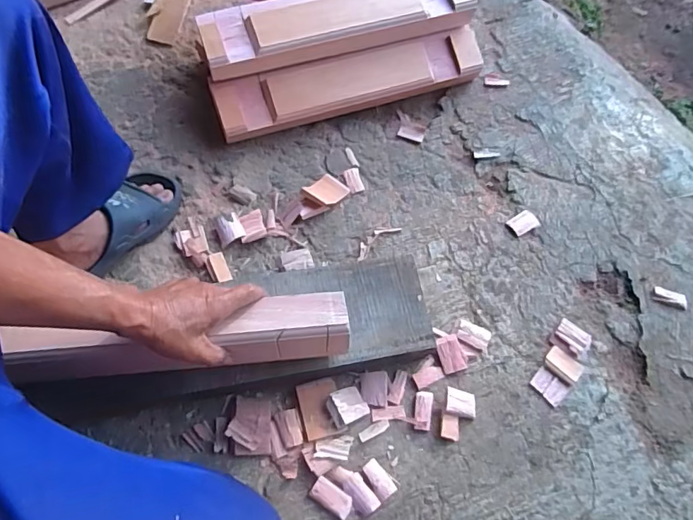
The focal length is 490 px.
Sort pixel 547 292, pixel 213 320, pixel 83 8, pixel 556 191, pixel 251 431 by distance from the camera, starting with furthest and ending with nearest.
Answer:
pixel 83 8 → pixel 556 191 → pixel 547 292 → pixel 251 431 → pixel 213 320

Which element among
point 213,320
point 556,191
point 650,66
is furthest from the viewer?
point 650,66

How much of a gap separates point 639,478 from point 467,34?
31.23 inches

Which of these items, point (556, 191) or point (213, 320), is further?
point (556, 191)

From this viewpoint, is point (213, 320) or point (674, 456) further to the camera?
point (674, 456)

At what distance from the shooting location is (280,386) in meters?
0.701

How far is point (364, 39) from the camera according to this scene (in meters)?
0.885

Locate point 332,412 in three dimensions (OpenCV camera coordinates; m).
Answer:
(-0.021, 0.213, 0.681)

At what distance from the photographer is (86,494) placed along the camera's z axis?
0.436 metres

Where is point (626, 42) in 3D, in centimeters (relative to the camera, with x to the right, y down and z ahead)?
(66.9, -52.1, 121.7)

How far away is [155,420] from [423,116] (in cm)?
71.3

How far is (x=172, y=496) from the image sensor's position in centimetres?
49.5

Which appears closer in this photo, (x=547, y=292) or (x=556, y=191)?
(x=547, y=292)

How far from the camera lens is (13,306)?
38.6cm

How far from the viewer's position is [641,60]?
1.198 meters

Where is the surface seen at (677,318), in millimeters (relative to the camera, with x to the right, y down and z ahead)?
(520, 92, 797)

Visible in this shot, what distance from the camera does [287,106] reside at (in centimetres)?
87.1

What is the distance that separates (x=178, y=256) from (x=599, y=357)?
0.684m

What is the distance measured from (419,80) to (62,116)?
2.041 feet

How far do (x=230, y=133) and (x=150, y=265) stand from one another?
0.883 feet

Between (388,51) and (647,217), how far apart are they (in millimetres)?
541

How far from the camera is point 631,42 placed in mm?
1217

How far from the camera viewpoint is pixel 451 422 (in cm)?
69.7
